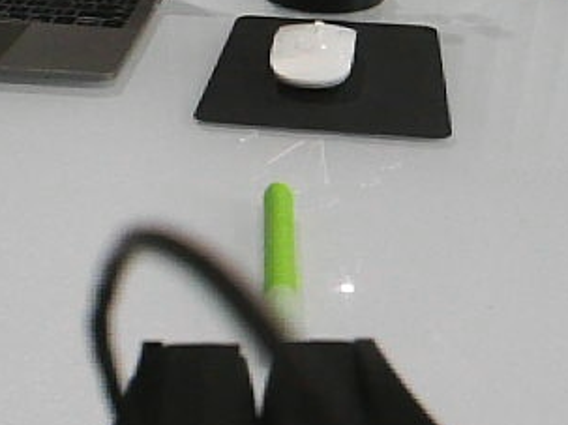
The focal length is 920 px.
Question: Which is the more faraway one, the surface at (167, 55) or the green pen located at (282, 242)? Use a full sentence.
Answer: Out of the surface at (167, 55) and the green pen located at (282, 242), the one further from the camera is the surface at (167, 55).

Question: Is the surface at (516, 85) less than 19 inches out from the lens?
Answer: no

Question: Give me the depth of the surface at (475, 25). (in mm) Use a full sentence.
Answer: From the lens, the surface at (475, 25) is about 759 millimetres away.

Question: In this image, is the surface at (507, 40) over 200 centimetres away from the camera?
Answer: no

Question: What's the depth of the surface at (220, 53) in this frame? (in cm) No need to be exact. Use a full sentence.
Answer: From the viewpoint of this photo, the surface at (220, 53) is 69 centimetres away.

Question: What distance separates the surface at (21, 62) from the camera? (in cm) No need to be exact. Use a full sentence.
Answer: The camera is separated from the surface at (21, 62) by 63 centimetres.

